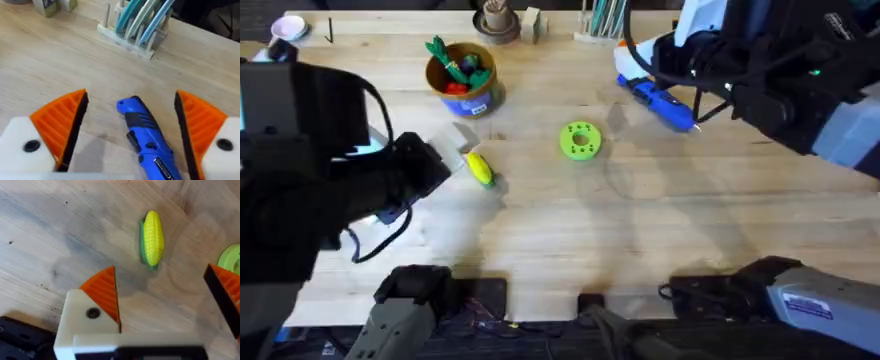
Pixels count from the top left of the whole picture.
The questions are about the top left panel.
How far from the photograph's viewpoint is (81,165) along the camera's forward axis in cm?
34.4

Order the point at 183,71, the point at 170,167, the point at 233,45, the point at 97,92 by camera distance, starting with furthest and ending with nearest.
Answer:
the point at 233,45, the point at 183,71, the point at 97,92, the point at 170,167

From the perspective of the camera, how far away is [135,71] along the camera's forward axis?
432 mm

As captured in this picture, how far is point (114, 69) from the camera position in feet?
1.41

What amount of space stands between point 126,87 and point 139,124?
0.299 feet

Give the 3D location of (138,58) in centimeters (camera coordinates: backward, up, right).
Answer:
(-44.6, 6.3, 3.7)

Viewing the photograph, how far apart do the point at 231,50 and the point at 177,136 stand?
0.25 meters

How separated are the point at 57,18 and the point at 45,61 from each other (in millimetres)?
109

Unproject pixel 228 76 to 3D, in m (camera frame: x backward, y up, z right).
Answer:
(-0.454, 0.029, 0.225)

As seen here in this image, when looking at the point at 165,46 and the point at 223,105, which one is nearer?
the point at 223,105

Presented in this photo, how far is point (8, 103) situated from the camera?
374 millimetres

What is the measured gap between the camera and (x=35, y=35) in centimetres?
44.1

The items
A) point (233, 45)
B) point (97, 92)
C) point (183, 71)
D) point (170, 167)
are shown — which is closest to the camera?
point (170, 167)

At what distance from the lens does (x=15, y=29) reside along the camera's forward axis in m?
0.44

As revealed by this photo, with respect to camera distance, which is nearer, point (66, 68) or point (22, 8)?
point (66, 68)

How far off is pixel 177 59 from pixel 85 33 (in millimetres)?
200

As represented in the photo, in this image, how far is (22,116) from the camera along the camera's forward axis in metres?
0.37

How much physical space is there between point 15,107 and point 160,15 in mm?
287

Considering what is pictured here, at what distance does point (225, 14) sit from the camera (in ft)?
5.26

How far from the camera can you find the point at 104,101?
15.59 inches

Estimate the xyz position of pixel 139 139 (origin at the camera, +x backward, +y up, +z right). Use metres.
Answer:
(-0.340, -0.076, 0.031)

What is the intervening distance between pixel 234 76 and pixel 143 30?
0.707 feet

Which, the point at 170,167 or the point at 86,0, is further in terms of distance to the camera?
the point at 86,0
